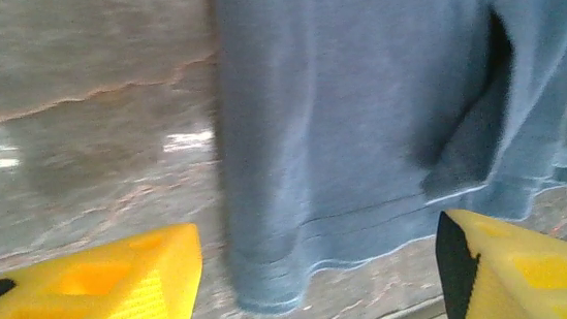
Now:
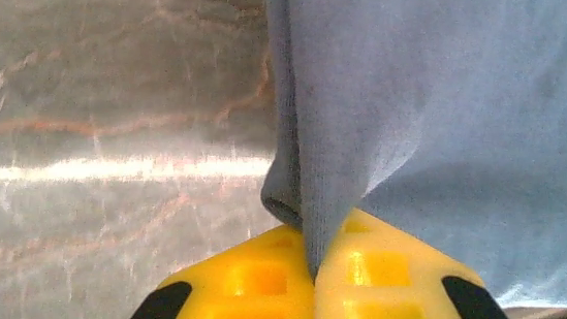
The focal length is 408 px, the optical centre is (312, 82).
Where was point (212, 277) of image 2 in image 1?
on the gripper
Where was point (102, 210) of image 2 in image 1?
[31, 216]
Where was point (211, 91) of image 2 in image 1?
[151, 47]
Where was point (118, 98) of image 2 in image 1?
[17, 70]
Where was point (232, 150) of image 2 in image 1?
[196, 121]
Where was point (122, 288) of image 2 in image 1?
hidden
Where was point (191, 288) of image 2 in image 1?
on the gripper
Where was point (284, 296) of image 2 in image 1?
on the gripper
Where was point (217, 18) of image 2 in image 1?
out of view
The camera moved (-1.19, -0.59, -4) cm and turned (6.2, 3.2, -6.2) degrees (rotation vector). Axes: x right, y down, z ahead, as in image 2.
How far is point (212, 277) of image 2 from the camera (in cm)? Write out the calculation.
Same point in image 1: it moves with the camera, so can't triangulate
Estimated depth ≈ 6.5 cm
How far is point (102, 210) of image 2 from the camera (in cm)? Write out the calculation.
Same point in image 1: (31, 216)
Lens distortion: small
With the camera's turn undone = (31, 216) rotated by (-6.2, -3.2, 6.2) degrees = (-33, 238)
Disparity in x = -33 - 102 = -135 px
Pixels from centre = -33 - 312 = -345 px
Depth = (focal length · move right - pixels from centre · move ahead) / disparity = (408 · (-1.19) - (-345) · (-4)) / (-135) = (-485.52 - 1380) / (-135) = -1865.52 / (-135) = 13.8 cm
